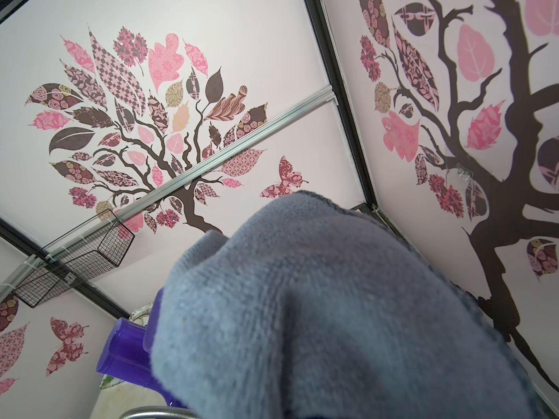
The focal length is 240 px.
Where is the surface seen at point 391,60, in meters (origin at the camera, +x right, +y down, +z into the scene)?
(0.193, -0.241, 0.413)

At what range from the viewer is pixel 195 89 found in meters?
0.69

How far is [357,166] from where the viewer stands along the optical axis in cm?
86.2

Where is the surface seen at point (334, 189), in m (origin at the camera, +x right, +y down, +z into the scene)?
(0.208, -0.076, 0.919)

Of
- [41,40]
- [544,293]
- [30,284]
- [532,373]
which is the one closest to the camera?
[544,293]

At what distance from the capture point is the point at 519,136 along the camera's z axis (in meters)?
0.26

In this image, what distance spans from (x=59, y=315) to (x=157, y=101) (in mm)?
848

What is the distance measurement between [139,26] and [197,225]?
611 mm

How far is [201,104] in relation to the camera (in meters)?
0.71

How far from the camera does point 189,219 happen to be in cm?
90.2

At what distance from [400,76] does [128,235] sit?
3.210ft

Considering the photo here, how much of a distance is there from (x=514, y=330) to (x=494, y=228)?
8.30 inches

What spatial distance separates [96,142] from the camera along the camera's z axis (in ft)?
2.36

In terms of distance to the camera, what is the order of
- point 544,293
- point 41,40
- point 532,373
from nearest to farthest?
point 544,293, point 532,373, point 41,40

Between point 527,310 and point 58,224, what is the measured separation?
1.29m

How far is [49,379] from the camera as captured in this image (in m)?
0.77

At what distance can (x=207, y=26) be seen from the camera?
2.036 ft

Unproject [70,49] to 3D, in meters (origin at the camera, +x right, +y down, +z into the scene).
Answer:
(-0.571, -0.408, 0.594)

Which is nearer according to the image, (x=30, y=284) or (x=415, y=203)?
(x=415, y=203)

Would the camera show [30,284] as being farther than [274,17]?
Yes

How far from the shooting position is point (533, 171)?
0.851 ft

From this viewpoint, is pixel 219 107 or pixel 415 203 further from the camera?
pixel 219 107

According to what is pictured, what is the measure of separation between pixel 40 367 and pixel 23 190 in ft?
1.84
